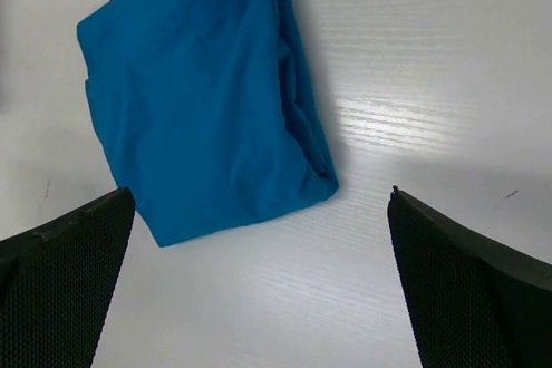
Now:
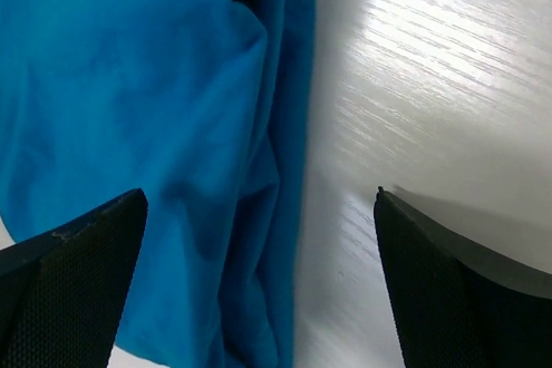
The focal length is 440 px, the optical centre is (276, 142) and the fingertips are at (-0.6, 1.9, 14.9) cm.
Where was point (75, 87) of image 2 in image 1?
[161, 59]
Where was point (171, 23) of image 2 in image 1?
out of view
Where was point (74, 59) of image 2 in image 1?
[163, 38]
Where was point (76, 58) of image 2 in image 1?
[164, 37]
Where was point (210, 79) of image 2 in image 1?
[245, 8]
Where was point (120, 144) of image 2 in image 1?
[200, 72]
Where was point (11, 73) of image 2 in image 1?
[112, 82]
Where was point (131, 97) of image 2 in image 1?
[203, 39]
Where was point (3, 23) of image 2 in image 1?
[101, 58]
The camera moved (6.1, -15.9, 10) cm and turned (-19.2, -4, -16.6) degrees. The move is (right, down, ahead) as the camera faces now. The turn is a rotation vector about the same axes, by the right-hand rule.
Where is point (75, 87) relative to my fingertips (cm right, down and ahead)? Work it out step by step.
Same point in image 1: (161, 59)
Lens distortion: small
Without the rotation = (161, 59) rotated by (19.2, 4, 16.6) degrees = (234, -137)
Shift in y = -137 - 87 = -224 px
Pixels from centre = -137 - 142 = -279 px
Depth = (focal length · move down - pixels from centre · move ahead) / shift = (440 · (-15.9) - (-279) · 10) / (-224) = (-6996 - (-2790)) / (-224) = -4206 / (-224) = 18.8 cm
Right of the camera = (x - centre x) · depth / focal length = (75 - 276) · 18.8 / 440 = -8.6 cm
Down from the camera = (y - centre y) · depth / focal length = (87 - 142) · 18.8 / 440 = -2.4 cm
Offset = (right, down, depth) - fingertips = (-8.6, -2.4, 18.8) - (-0.6, 1.9, 14.9) = (-8.0, -4.3, 3.9) cm
Between the fingers? no
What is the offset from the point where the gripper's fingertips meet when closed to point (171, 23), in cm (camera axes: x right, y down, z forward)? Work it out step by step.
Same point in image 1: out of view, so can't triangulate
Estimated depth ≈ 13.7 cm
Right of the camera = (x - centre x) · depth / focal length = (171 - 276) · 13.7 / 440 = -3.3 cm
Down from the camera = (y - centre y) · depth / focal length = (23 - 142) · 13.7 / 440 = -3.7 cm
Offset = (right, down, depth) - fingertips = (-3.3, -3.7, 13.7) - (-0.6, 1.9, 14.9) = (-2.7, -5.6, -1.2) cm
Between the fingers? no
